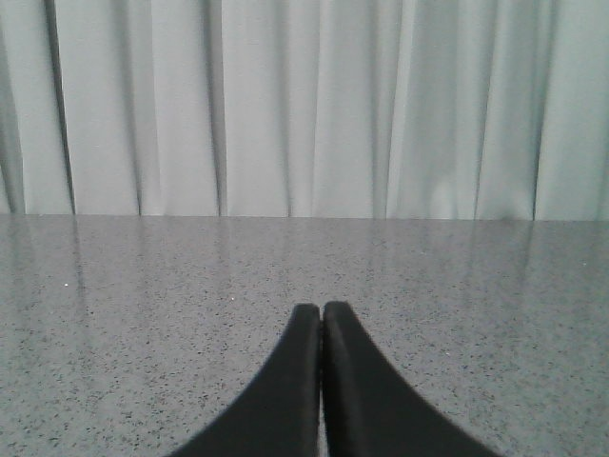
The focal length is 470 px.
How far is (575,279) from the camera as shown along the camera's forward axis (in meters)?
0.52

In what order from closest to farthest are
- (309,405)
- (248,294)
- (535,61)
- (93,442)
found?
(309,405)
(93,442)
(248,294)
(535,61)

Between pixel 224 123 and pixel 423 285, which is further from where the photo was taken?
pixel 224 123

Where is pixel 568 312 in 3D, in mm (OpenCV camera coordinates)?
(256, 97, 444)

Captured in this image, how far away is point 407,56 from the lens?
70.4cm

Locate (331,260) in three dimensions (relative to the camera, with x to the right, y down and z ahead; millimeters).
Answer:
(47, 64, 579)

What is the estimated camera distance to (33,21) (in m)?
0.72

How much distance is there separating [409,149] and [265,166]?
22.9 centimetres

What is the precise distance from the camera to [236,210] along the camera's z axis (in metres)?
0.77

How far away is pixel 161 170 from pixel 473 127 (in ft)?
1.65

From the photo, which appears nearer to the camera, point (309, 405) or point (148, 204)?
point (309, 405)

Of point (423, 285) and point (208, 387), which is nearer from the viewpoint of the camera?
point (208, 387)

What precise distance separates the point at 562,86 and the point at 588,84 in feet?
0.11

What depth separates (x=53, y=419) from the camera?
301mm

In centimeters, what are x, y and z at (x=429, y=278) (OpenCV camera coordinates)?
(15.1, 7.8, 52.4)

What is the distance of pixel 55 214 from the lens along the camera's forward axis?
78.7 centimetres

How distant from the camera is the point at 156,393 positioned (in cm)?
32.5

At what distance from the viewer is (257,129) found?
740 mm

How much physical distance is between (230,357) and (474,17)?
1.980ft

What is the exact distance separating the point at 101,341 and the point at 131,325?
0.104ft

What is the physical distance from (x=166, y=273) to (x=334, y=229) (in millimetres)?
265

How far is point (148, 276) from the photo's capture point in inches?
20.84

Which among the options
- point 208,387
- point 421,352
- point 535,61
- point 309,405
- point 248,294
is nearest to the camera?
point 309,405
